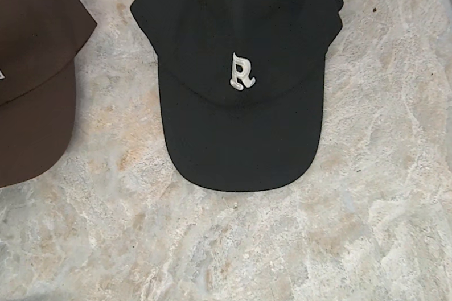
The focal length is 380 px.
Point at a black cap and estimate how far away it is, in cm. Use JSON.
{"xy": [234, 8], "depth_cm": 32.3}
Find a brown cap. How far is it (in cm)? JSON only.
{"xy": [11, 22], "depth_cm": 38.6}
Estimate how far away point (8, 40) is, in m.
0.388
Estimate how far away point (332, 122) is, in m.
0.411
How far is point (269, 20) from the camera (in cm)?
34.3
